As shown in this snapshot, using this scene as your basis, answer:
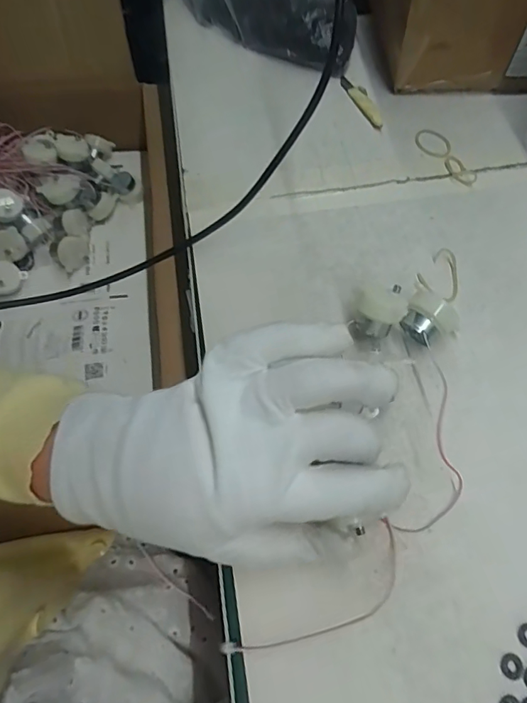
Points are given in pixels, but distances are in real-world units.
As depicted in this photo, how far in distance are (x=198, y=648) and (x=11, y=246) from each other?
15.71 inches

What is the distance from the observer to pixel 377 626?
9.22 inches

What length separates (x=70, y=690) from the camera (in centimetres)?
32.3

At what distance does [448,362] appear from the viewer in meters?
0.283

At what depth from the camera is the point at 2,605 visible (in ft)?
0.909

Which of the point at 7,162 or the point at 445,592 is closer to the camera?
the point at 445,592

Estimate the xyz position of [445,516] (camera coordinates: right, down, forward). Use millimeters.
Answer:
(102, 89, 251)

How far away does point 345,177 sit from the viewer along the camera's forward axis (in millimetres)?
349

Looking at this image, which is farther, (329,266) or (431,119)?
(431,119)

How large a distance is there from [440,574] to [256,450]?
0.408 feet

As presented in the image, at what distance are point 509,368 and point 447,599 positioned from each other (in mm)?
141

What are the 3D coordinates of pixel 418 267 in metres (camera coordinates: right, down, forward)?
(0.112, -0.061, 0.314)

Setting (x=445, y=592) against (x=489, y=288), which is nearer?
(x=445, y=592)

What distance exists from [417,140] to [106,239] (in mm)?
377

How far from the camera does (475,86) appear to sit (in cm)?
37.4

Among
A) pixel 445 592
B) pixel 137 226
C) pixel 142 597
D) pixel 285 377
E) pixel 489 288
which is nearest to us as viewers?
pixel 285 377

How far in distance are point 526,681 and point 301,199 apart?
1.043ft

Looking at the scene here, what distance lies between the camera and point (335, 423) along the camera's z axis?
8.26 inches

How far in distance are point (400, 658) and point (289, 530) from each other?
0.084 metres

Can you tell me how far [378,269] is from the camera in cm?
31.8

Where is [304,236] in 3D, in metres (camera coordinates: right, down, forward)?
(0.032, -0.086, 0.330)

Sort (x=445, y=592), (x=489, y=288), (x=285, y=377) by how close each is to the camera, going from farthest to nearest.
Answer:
(x=489, y=288) → (x=445, y=592) → (x=285, y=377)

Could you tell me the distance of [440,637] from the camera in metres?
0.231
